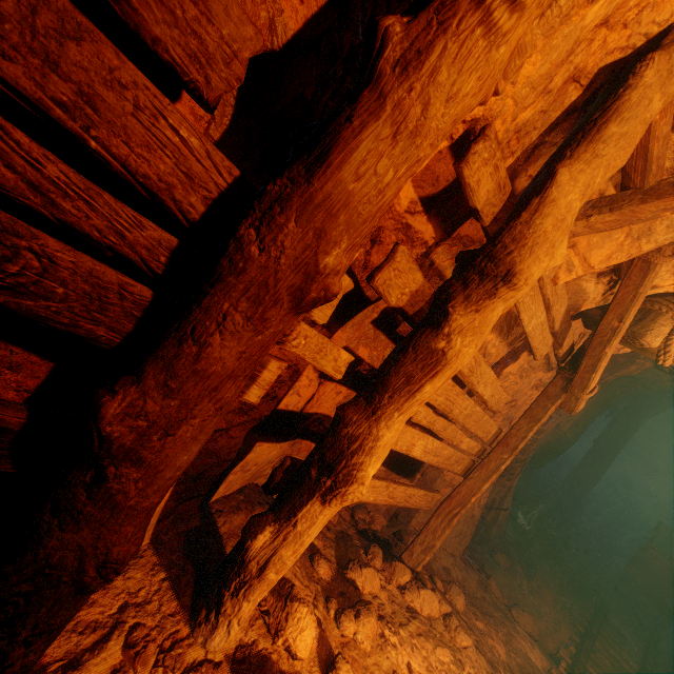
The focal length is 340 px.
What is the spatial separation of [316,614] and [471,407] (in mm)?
2105

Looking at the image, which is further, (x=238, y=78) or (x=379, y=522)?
(x=379, y=522)

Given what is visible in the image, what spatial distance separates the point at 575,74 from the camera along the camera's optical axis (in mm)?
1850

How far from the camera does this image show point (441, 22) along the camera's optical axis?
934 mm

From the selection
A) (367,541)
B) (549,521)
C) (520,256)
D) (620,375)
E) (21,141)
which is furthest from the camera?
(549,521)

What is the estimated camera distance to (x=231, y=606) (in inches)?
74.5

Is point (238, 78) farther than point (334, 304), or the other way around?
point (334, 304)

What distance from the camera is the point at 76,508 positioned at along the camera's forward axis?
41.6 inches

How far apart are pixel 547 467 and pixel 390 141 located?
1308 cm

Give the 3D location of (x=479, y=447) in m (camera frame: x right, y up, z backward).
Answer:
(1.64, -1.26, -3.86)

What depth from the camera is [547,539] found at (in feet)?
24.0

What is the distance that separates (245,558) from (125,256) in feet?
5.69

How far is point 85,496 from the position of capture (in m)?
1.06

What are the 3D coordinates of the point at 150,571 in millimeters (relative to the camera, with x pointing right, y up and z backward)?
(-1115, -1397, -2010)

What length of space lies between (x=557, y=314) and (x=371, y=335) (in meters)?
1.86

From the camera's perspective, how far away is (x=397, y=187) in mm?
1097

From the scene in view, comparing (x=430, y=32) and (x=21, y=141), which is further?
(x=430, y=32)

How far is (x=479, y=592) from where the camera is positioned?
4938 mm

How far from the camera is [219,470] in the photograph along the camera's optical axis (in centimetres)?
246

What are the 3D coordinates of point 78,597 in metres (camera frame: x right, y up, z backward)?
(-0.92, -0.93, -1.20)

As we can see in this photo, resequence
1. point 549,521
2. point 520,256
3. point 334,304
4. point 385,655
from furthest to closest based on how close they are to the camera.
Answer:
point 549,521
point 385,655
point 520,256
point 334,304

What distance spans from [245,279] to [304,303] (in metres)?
0.20

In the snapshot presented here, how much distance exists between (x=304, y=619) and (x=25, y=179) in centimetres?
266
